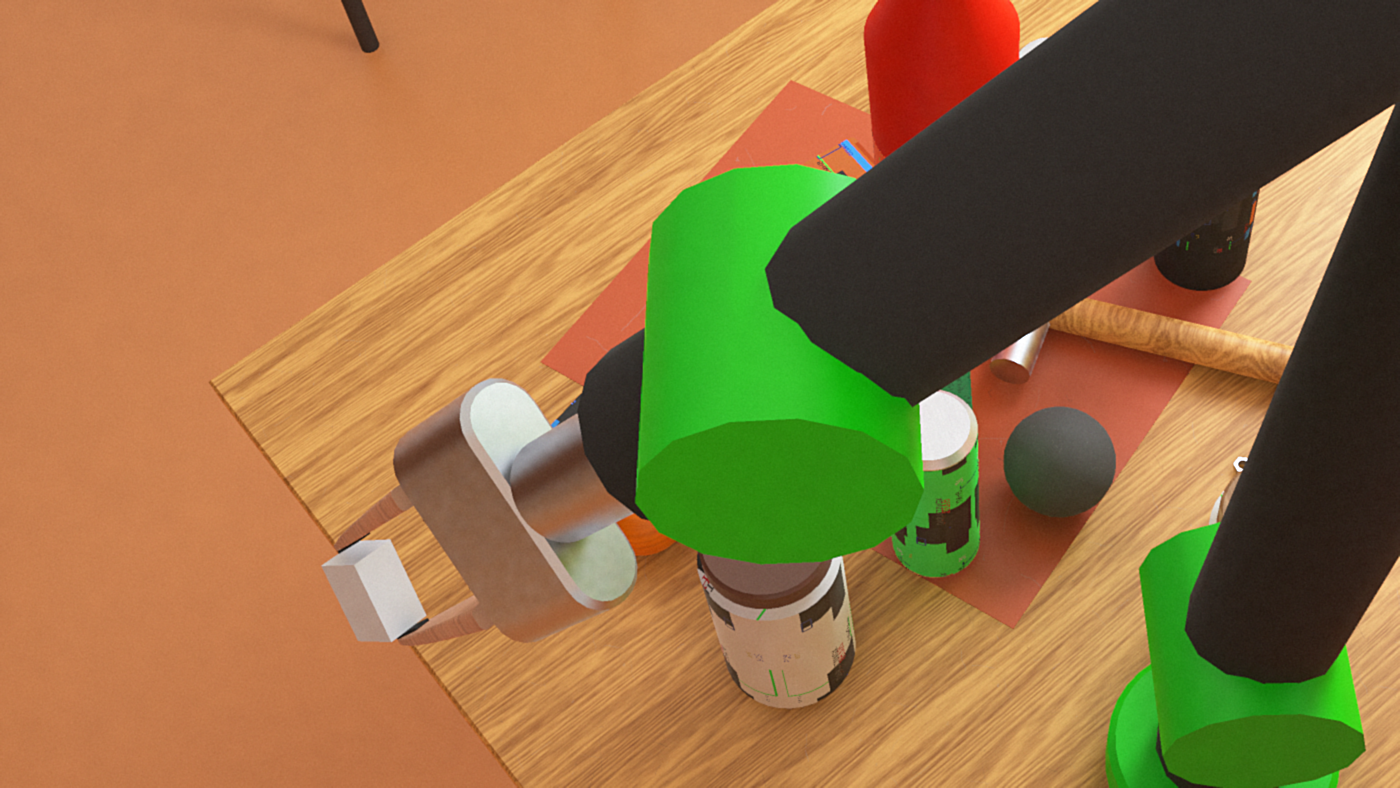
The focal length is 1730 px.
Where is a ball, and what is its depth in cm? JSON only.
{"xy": [1059, 461], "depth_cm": 101.2}
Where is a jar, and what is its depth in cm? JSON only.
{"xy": [781, 626], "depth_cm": 92.3}
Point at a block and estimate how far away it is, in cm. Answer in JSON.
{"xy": [374, 591], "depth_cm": 79.0}
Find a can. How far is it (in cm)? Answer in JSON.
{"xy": [946, 493], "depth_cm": 96.5}
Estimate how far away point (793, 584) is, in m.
0.904
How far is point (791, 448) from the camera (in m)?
0.528
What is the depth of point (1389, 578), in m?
1.010
